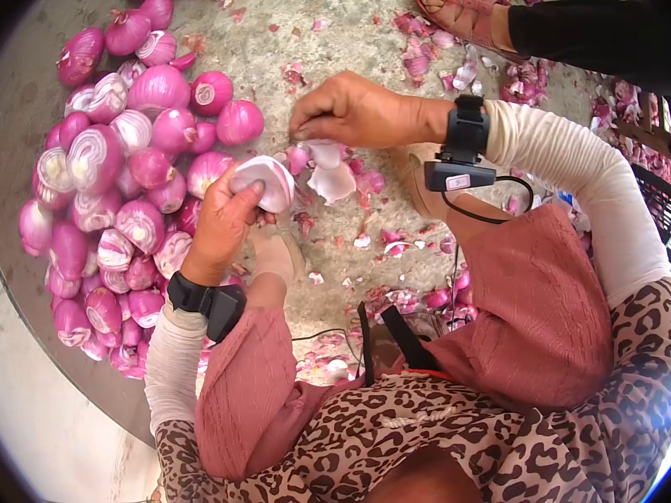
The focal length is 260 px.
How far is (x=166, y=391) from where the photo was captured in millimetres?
224

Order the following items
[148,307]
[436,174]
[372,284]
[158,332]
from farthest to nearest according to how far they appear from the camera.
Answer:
[372,284]
[148,307]
[158,332]
[436,174]

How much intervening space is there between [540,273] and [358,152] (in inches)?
13.72

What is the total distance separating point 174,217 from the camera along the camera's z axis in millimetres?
418

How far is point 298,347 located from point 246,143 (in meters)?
0.575

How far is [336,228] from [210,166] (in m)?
0.263

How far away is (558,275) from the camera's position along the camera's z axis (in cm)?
14.2

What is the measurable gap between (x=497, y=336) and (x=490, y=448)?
0.100 meters

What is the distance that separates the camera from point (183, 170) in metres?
0.414

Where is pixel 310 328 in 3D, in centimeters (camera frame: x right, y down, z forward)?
(-6.8, 20.7, 67.0)

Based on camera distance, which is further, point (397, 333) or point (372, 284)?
point (372, 284)

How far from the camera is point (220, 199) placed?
0.777 feet

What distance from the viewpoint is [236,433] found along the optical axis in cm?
18.1

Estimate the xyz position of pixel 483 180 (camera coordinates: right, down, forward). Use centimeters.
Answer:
(14.3, -6.9, 21.3)

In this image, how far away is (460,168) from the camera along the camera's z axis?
8.23 inches

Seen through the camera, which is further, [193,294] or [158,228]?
[158,228]

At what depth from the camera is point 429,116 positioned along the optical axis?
0.179 meters

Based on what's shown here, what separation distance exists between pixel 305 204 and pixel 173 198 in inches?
9.36

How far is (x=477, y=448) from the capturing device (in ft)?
0.321

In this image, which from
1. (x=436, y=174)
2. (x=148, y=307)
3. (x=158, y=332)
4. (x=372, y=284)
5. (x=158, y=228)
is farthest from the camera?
(x=372, y=284)

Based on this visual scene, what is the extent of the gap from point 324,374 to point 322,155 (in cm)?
75.6

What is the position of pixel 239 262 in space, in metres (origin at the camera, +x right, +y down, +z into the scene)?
(-0.213, 0.026, 0.546)

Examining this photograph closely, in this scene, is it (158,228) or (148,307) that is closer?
(158,228)
